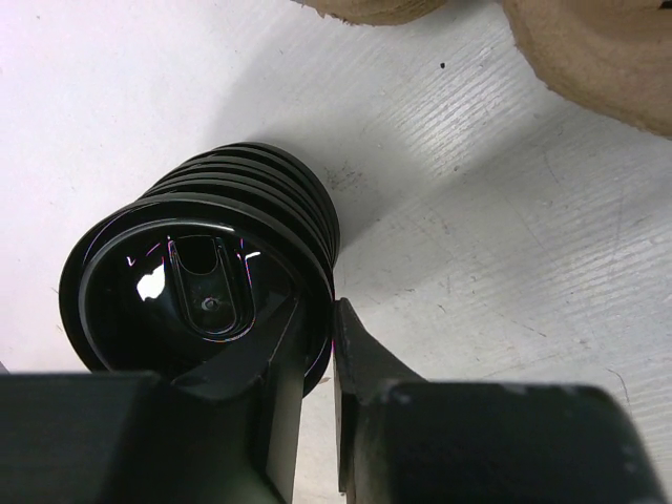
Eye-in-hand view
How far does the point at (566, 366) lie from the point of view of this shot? Roughly 19.0 cm
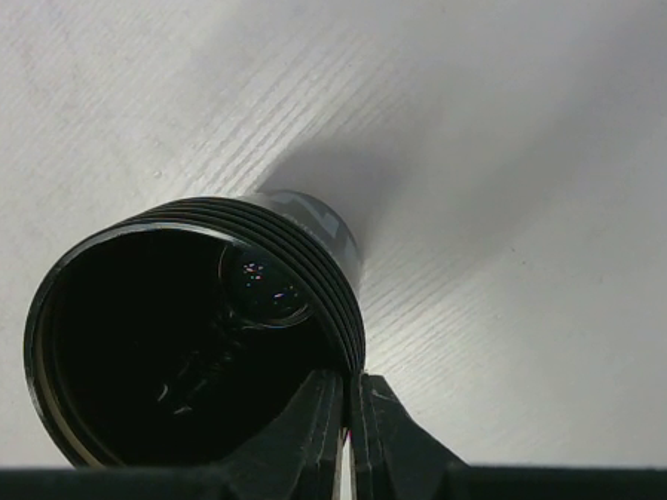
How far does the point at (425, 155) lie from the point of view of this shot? Roughly 24.8 cm
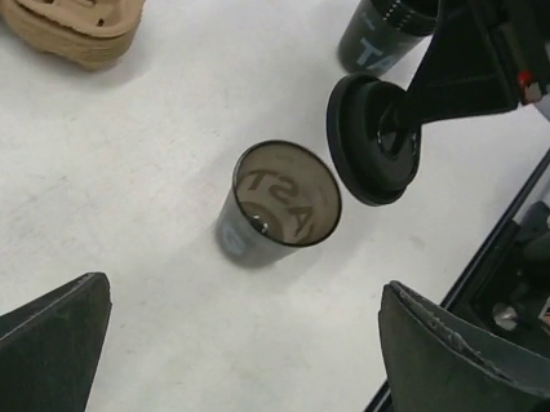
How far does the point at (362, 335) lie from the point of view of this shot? Roughly 45.8 cm
